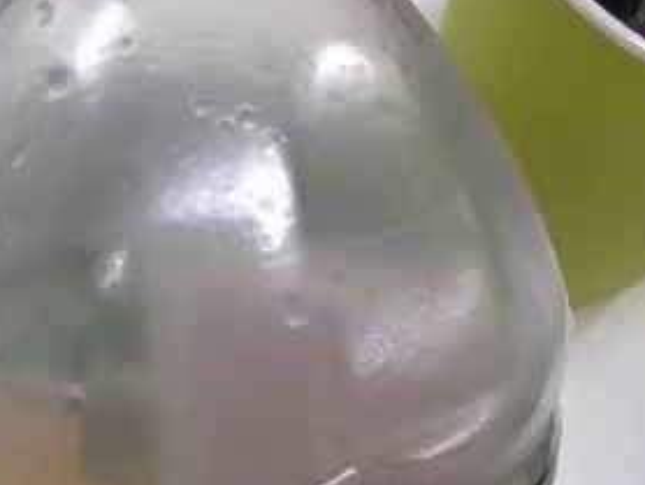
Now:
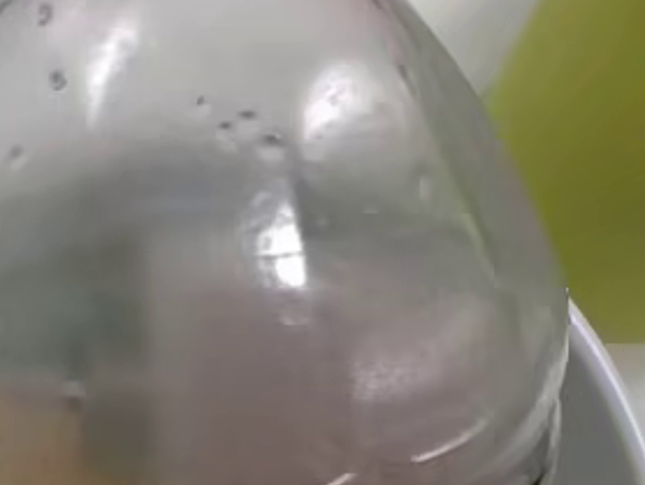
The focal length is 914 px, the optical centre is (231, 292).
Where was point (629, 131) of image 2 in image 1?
[519, 76]
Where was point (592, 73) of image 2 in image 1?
[487, 33]
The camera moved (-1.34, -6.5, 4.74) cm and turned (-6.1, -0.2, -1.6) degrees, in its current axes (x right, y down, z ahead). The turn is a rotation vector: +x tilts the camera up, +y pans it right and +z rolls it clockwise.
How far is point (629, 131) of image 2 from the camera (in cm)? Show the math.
Match in image 1: (519, 76)
Lens distortion: small
Corrected for the turn = (519, 76) rotated by (6.1, 0.2, 1.6) degrees = (539, -22)
Shift in y = -22 - 131 = -153 px
Pixels from centre = -22 - 292 = -314 px
Depth = (focal length × move down - pixels from centre × move ahead) / shift = (914 × (-6.5) - (-314) × 4.74) / (-153) = (-5941 - (-1488.36)) / (-153) = -4452.64 / (-153) = 29.1 cm
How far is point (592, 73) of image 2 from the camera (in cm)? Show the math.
Match in image 1: (487, 33)
Lens distortion: small
Corrected for the turn = (487, 33) rotated by (6.1, 0.2, 1.6) degrees = (509, -68)
Shift in y = -68 - 73 = -141 px
Pixels from centre = -68 - 292 = -360 px
Depth = (focal length × move down - pixels from centre × move ahead) / shift = (914 × (-6.5) - (-360) × 4.74) / (-141) = (-5941 - (-1706.4)) / (-141) = -4234.6 / (-141) = 30.0 cm
